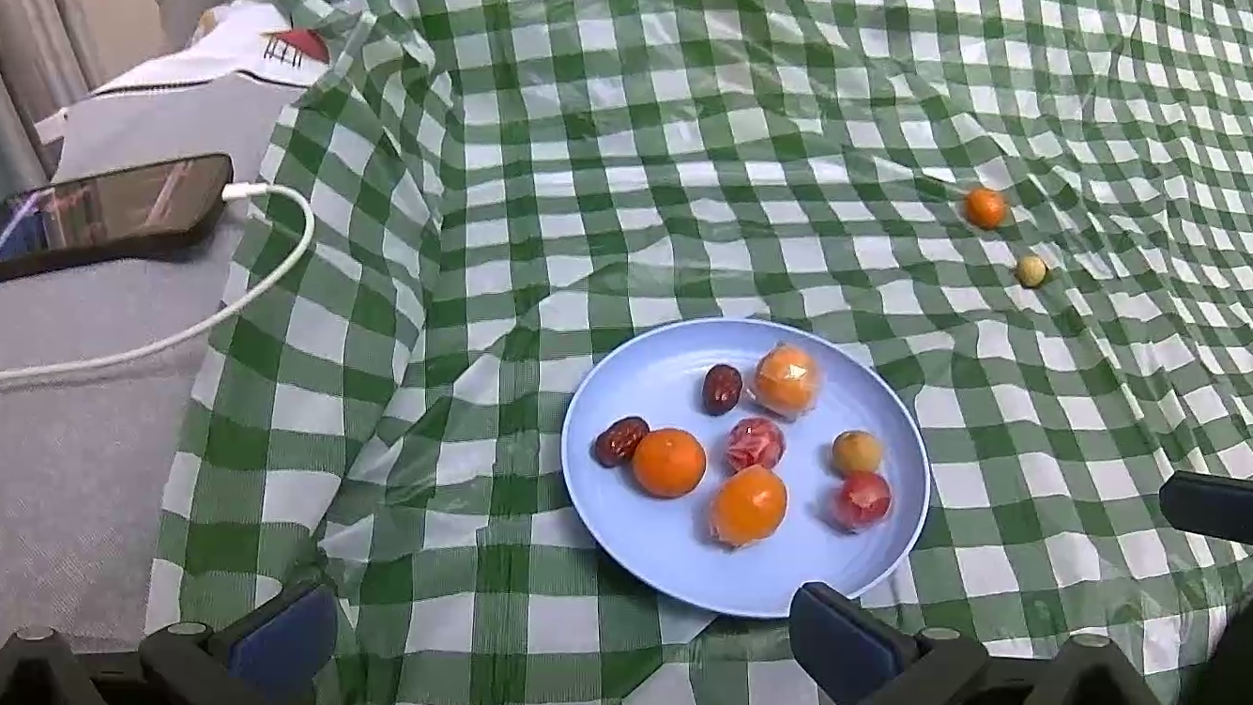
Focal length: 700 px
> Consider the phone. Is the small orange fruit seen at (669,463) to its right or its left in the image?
right
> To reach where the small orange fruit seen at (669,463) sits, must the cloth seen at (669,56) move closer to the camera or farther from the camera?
closer
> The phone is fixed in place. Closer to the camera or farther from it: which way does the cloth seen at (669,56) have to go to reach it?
closer
